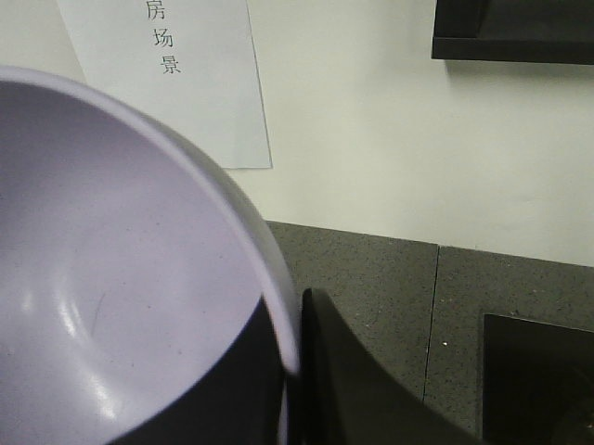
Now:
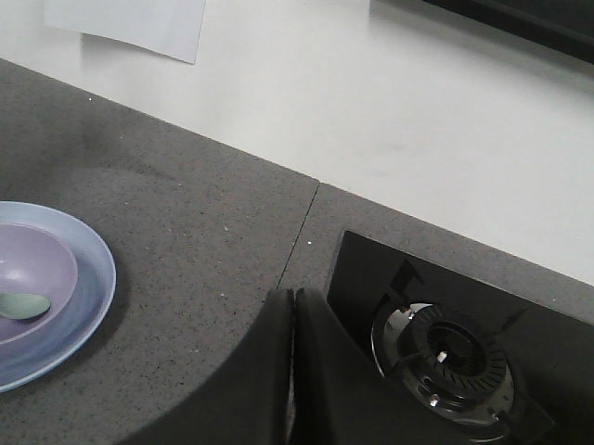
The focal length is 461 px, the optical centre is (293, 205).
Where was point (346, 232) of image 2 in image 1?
[486, 316]
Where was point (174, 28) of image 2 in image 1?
[241, 141]
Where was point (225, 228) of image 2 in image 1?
hidden
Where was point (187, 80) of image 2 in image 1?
[268, 181]
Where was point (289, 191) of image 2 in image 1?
[406, 272]
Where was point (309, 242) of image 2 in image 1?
[445, 343]
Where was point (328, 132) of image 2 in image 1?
[433, 198]
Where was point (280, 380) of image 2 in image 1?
on the gripper
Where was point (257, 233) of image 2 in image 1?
[383, 346]
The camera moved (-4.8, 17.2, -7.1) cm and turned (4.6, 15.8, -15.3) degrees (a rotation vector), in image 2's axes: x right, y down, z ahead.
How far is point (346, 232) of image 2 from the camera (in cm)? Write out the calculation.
Same point in image 1: (486, 316)
Lens distortion: small
With the camera's turn undone = (486, 316) rotated by (-4.6, -15.8, 15.3) degrees = (315, 377)
Disparity in y = 377 - 232 = 145 px
Pixels from centre = 377 - 205 = 172 px
Depth = (focal length × move down - pixels from centre × move ahead) / disparity = (461 × 17.2 - 172 × (-7.1)) / 145 = (7929.2 - (-1221.2)) / 145 = 9150.4 / 145 = 63.1 cm
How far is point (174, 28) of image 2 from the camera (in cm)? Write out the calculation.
Same point in image 1: (241, 141)
Lens distortion: small
With the camera's turn undone = (241, 141) rotated by (-4.6, -15.8, 15.3) degrees = (123, 145)
Disparity in y = 145 - 28 = 117 px
Pixels from centre = 145 - 205 = -60 px
Depth = (focal length × move down - pixels from centre × move ahead) / disparity = (461 × 17.2 - (-60) × (-7.1)) / 117 = (7929.2 - 426) / 117 = 7503.2 / 117 = 64.1 cm
